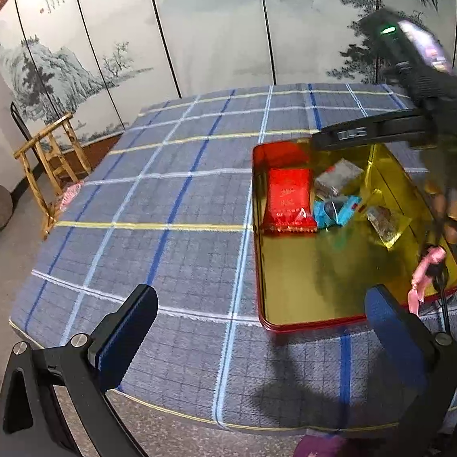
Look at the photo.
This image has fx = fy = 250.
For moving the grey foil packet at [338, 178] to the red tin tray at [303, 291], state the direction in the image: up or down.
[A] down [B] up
A
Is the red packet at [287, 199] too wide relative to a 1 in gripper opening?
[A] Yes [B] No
A
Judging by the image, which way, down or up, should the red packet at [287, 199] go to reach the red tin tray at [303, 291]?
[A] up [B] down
B
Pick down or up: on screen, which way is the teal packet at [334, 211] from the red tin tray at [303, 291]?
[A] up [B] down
A
